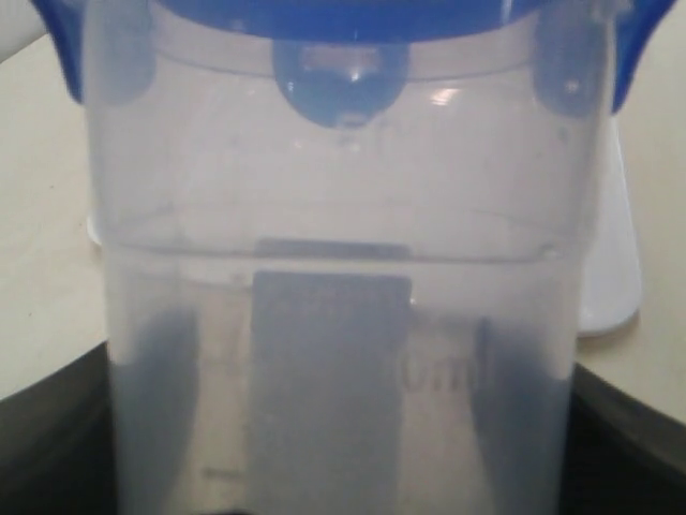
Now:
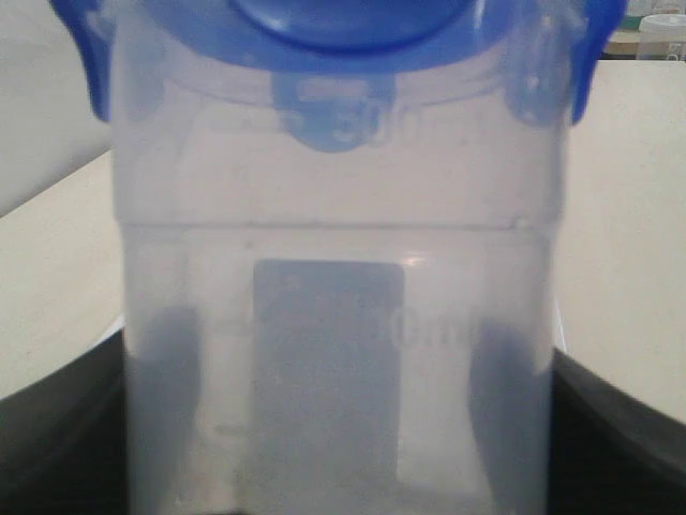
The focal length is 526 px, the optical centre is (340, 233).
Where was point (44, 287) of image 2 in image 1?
[59, 125]
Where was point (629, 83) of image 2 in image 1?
out of view
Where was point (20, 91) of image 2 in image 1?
out of view
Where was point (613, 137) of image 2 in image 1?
out of view
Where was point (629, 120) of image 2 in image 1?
out of view
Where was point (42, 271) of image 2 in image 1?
[55, 111]
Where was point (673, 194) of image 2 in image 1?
out of view
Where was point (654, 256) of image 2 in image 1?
out of view
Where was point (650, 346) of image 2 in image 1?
out of view
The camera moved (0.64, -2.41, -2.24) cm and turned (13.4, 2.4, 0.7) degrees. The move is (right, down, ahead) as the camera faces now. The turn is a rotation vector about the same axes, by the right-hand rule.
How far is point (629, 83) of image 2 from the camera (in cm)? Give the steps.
Same point in image 1: out of view, so can't triangulate
Depth by eye ≈ 69.2 cm
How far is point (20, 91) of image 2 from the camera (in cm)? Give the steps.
Same point in image 1: out of view, so can't triangulate
Depth by eye ≈ 49.1 cm
